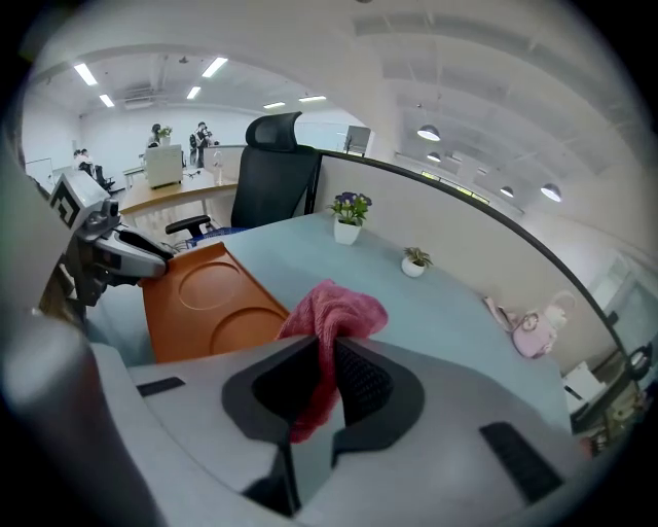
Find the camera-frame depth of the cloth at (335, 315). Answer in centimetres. The range from the camera to the cloth at (335, 315) is 10.5 cm.
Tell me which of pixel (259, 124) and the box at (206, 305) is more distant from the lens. Of the pair pixel (259, 124) and the box at (206, 305), the one farther out is pixel (259, 124).
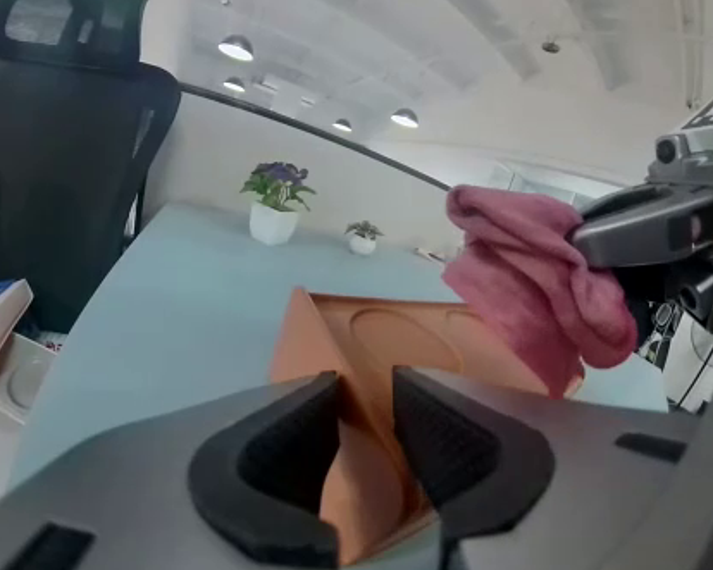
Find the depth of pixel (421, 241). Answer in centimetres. The range from the camera to pixel (421, 241) is 87.2 cm.
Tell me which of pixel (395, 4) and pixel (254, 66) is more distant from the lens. Of the pair pixel (395, 4) and pixel (254, 66), the one farther out is pixel (254, 66).
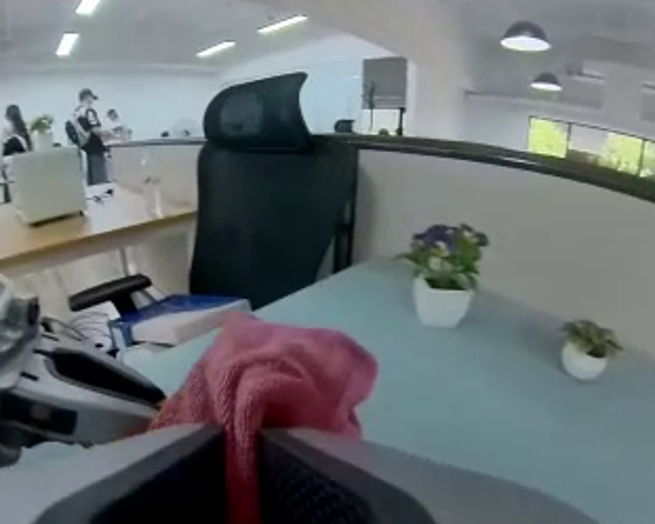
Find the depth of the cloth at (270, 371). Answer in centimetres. The range from the camera to the cloth at (270, 371) is 10.7 cm.
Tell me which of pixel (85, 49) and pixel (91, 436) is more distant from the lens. Of the pair pixel (85, 49) and pixel (91, 436), the one farther out is pixel (85, 49).
